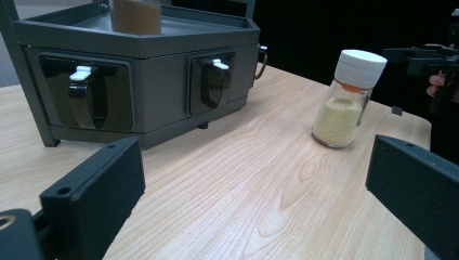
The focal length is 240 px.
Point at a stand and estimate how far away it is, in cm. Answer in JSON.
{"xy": [157, 81], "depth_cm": 28.0}
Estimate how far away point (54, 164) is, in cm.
27.6
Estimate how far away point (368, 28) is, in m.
0.763
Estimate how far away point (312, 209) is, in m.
0.267
